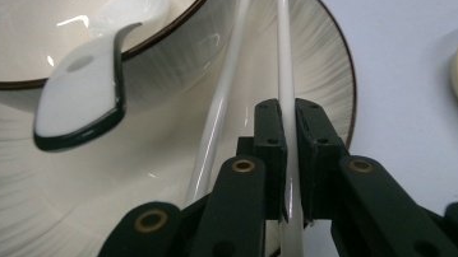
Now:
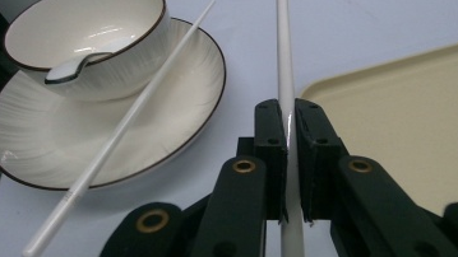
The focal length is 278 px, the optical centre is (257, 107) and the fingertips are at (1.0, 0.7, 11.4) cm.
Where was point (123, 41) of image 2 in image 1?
out of view
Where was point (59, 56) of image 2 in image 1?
[36, 40]
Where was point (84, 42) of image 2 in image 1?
[71, 6]
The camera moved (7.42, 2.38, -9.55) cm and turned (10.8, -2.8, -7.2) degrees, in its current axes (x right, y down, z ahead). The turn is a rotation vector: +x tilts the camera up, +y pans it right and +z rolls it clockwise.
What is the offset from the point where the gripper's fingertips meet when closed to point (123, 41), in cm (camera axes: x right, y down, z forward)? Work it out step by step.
Match in image 1: out of view, so can't triangulate
Depth by eye ~ 25.6 cm
Right of the camera ~ -12.5 cm
Down from the camera ~ -6.1 cm
Offset = (right, down, depth) - fingertips = (-12.5, -6.1, 25.6) - (1.0, 0.7, 11.4) = (-13.5, -6.8, 14.2) cm
Between the fingers? no
